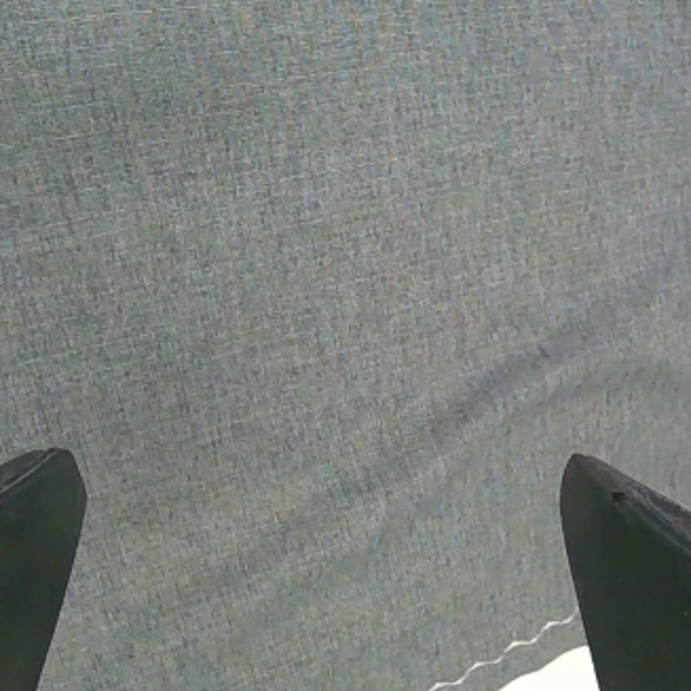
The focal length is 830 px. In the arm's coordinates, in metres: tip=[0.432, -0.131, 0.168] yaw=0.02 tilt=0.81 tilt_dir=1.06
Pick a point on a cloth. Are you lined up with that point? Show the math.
Cloth: pixel (326, 197)
Where the gripper would land if it went straight down: (127, 340)
Offset right in the image ≈ 0.075 m
Offset up in the image ≈ 0.047 m
Image right, in the arm's axes = (cos(yaw), sin(yaw)) = (cos(0.02), sin(0.02)) = (1.000, 0.020)
Image up, in the arm's axes = (-sin(yaw), cos(yaw)) = (-0.020, 1.000)
Move = offset right × image right + offset up × image up = 0.075 × (1.000, 0.020) + 0.047 × (-0.020, 1.000) = (0.074, 0.049) m
New position = tip + move = (0.432, -0.131) + (0.074, 0.049) = (0.506, -0.082) m
Distance to move = √(0.074² + 0.049²) = 0.089 m
Lined up (within 0.02 m)? 0.089 ≥ 0.02, so no
